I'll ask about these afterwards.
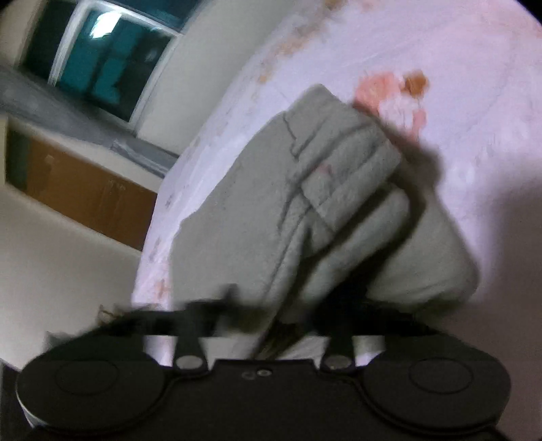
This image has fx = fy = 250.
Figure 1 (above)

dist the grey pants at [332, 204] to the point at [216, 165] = 42cm
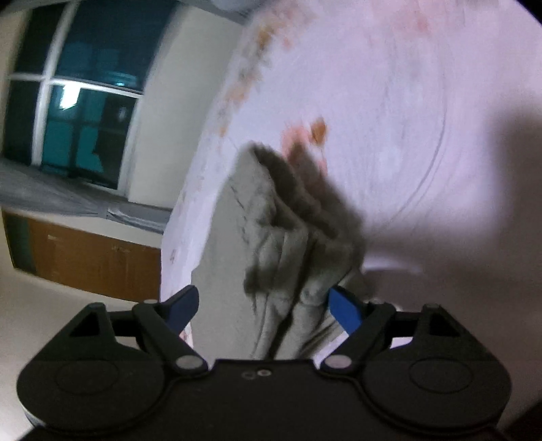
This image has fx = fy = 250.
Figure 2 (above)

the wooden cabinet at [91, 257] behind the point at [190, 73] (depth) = 61cm
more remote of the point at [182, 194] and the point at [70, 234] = The point at [70, 234]
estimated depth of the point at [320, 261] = 14cm
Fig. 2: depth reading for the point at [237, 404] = 4cm
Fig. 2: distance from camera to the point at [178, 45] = 125cm
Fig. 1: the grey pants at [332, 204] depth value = 10cm
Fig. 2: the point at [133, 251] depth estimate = 208cm
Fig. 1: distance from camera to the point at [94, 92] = 137cm
